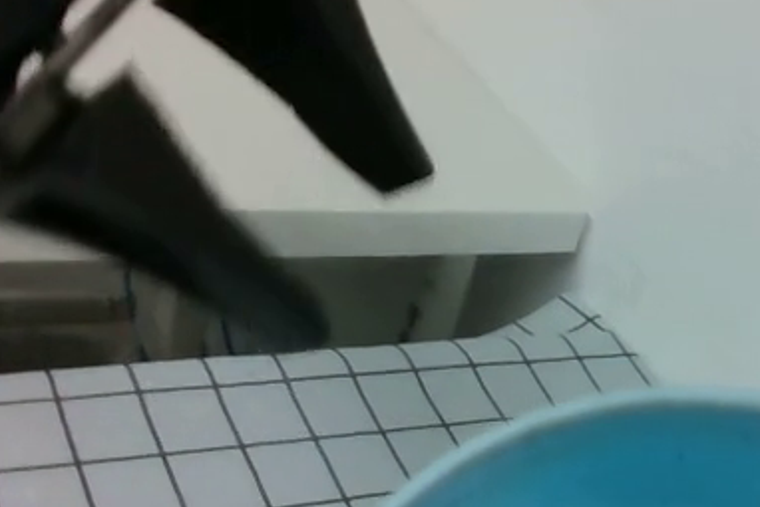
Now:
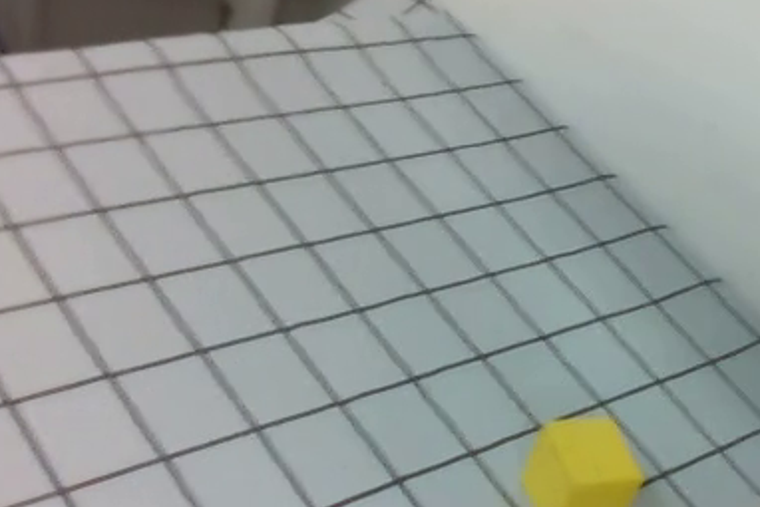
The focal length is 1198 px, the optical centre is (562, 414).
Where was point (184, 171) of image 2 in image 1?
[350, 476]
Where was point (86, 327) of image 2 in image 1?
out of view
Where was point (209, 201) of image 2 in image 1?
[368, 506]
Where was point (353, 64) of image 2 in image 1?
[519, 378]
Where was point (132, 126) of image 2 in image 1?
[311, 429]
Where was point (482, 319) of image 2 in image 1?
out of view
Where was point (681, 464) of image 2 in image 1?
out of view
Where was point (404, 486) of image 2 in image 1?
out of view
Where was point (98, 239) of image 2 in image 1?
out of view
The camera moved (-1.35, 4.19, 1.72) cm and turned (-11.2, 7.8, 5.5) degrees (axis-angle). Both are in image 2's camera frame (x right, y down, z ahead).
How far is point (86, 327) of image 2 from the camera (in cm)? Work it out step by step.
Same point in image 1: out of view, so can't triangulate
Depth ≈ 48.3 cm
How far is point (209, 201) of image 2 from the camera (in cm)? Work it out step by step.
Same point in image 1: (368, 506)
Lens distortion: small
Without the rotation = (368, 506) rotated by (11.2, -7.8, -5.5) degrees = (193, 297)
Parallax in y = 297 - 201 = 96 px
Pixels from centre = 297 - 414 = -117 px
Depth = (focal length × move down - pixels from centre × move ahead) / parallax = (1198 × 4.19 - (-117) × 1.72) / 96 = (5019.62 - (-201.24)) / 96 = 5220.86 / 96 = 54.4 cm
